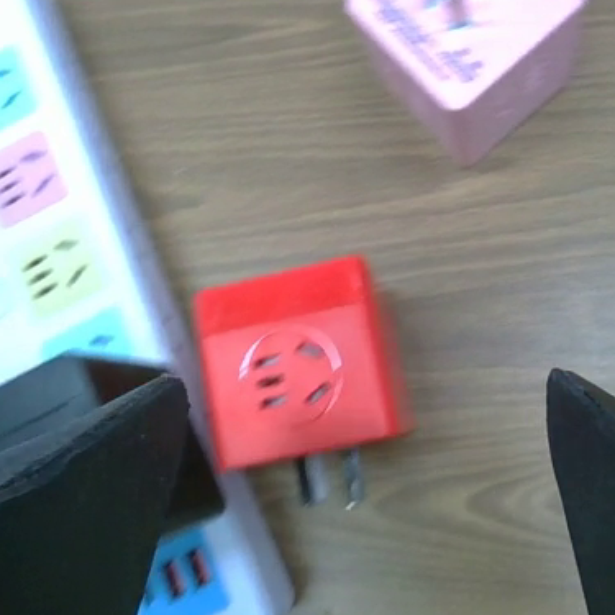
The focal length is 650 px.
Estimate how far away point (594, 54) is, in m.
0.27
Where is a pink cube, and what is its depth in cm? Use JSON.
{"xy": [466, 17], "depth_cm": 21.4}
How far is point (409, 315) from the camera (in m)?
0.26
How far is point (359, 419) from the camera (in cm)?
19.6
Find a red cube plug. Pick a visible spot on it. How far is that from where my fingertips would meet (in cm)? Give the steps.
Where the fingertips would meet: pixel (364, 392), depth ≈ 14.9 cm
Red cube plug: pixel (294, 343), depth ≈ 20.2 cm
Ahead = object depth − fingertip depth = 20.2 − 14.9 = 5.3 cm
Right of the fingertips ≈ -2.4 cm
Down from the fingertips ≈ -0.8 cm
Distance = √(ahead² + right² + down²) = √(5.3² + (-2.4)² + (-0.8)²) = 5.9 cm
